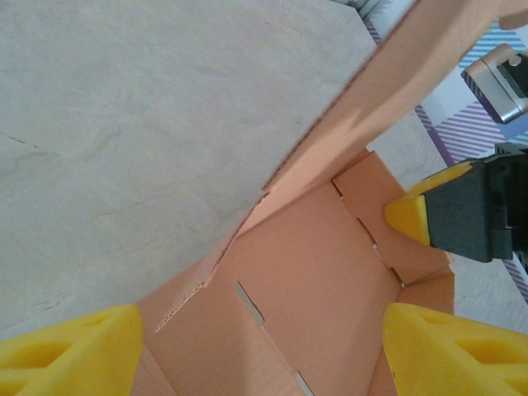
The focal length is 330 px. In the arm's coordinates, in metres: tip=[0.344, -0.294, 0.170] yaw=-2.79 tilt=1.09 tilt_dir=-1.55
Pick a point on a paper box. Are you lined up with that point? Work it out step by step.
Paper box: at (298, 247)
Going straight down, the gripper lands at: (134, 360)
Offset right in the picture ≈ 0.071 m
Offset up in the picture ≈ 0.062 m
Picture right, in the arm's axes = (cos(yaw), sin(yaw)) = (cos(-2.79), sin(-2.79)) = (-0.939, -0.344)
Picture up, in the arm's axes = (-sin(yaw), cos(yaw)) = (0.344, -0.939)
Move = offset right * picture right + offset up * picture up = 0.071 * (-0.939, -0.344) + 0.062 * (0.344, -0.939) = (-0.045, -0.083) m
New position = tip + move = (0.344, -0.294) + (-0.045, -0.083) = (0.299, -0.377) m
Length of the move = sqrt((-0.045)^2 + (-0.083)^2) = 0.094 m
Lined up (within 0.02 m)? 0.094 >= 0.02, so no
